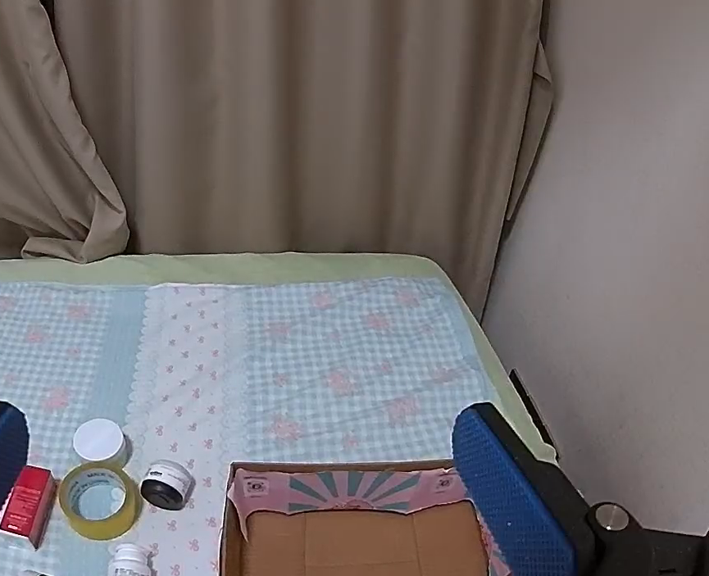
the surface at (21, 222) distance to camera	89 centimetres
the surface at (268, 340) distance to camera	81 centimetres
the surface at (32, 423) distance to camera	60 centimetres
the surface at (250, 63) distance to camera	81 centimetres
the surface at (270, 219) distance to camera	102 centimetres
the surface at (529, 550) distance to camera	8 centimetres
